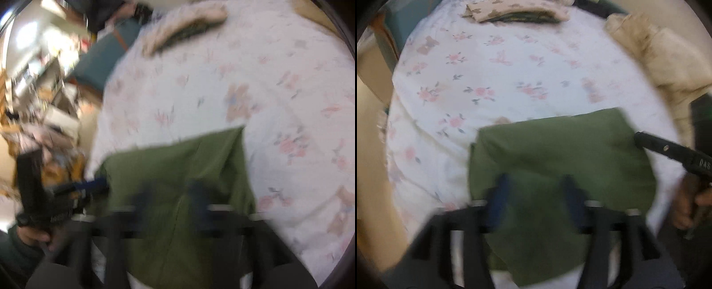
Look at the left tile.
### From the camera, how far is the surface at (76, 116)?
2213 mm

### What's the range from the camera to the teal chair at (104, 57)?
482 mm

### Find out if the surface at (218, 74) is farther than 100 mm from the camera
yes

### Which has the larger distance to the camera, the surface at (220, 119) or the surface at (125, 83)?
the surface at (125, 83)

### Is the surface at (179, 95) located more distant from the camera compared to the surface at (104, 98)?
no

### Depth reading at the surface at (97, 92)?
466 mm

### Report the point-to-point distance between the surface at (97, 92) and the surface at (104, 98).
41 mm

